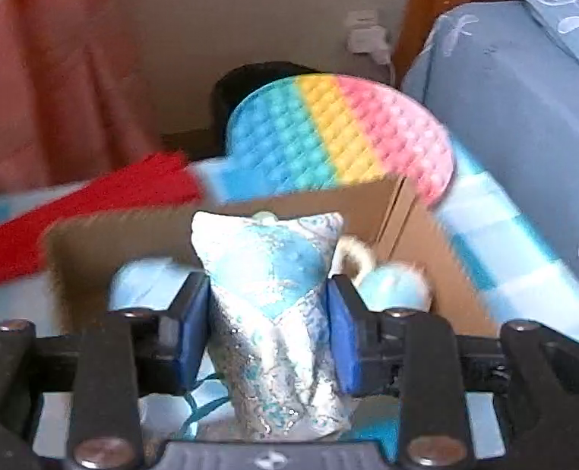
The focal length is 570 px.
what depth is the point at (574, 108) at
Looks like 80.2 cm.
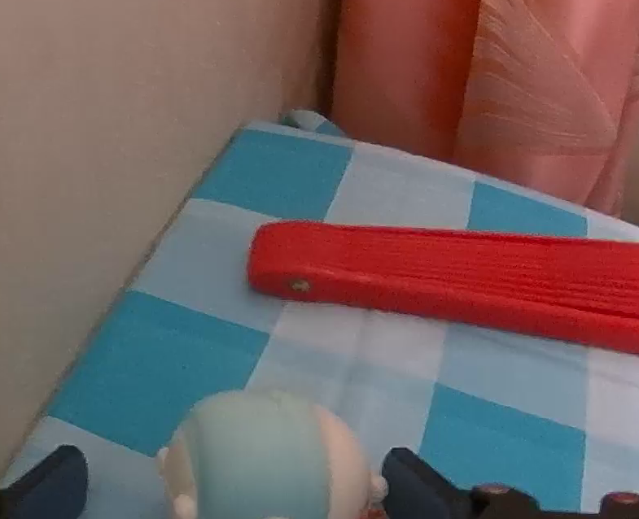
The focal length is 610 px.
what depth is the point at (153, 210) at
Looks like 21.7 cm.
